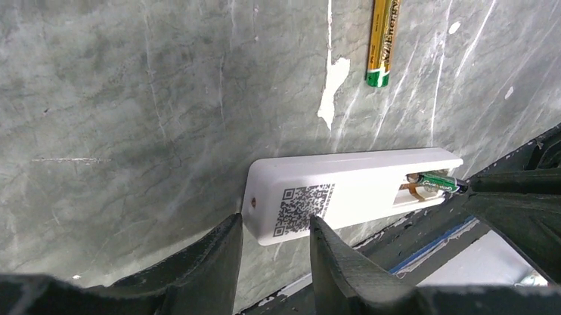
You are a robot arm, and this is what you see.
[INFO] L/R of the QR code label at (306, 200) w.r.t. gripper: right
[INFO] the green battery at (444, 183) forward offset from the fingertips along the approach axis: 47 millimeters
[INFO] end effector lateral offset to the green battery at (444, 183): 101 millimeters right
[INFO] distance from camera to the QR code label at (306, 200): 145 millimeters
